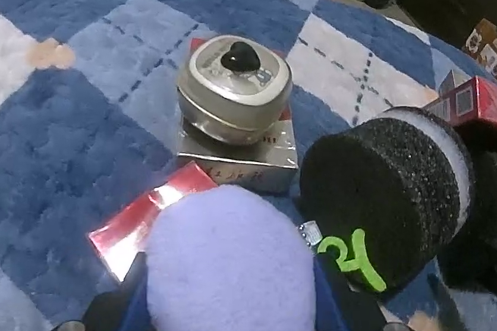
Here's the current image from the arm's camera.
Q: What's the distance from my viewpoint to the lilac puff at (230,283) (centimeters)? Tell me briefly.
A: It's 9.3 cm away.
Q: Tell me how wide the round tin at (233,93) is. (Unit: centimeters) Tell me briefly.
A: The round tin at (233,93): about 4.7 cm.
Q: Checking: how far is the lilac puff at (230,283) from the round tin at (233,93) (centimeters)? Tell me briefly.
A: Around 7.4 cm, point to point.
